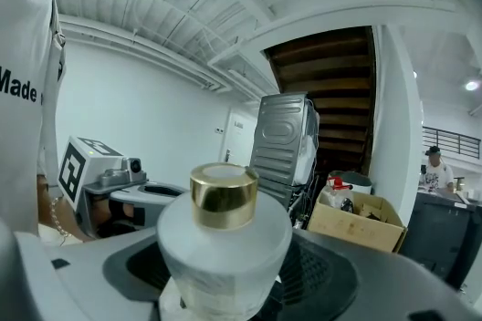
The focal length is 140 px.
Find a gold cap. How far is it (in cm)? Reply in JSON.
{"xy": [223, 189], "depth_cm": 5.0}
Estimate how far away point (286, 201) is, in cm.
110.8
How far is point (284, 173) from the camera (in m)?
1.161
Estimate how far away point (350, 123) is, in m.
1.562
